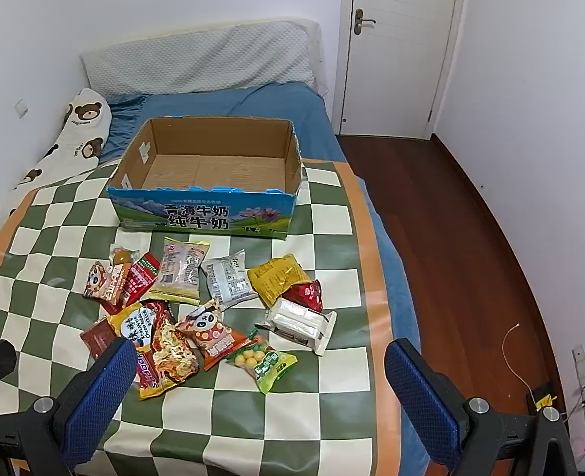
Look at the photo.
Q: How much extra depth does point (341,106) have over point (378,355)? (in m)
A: Around 1.65 m.
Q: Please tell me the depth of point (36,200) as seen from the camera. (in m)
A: Around 0.58 m.
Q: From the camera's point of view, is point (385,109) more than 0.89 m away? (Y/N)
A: Y.
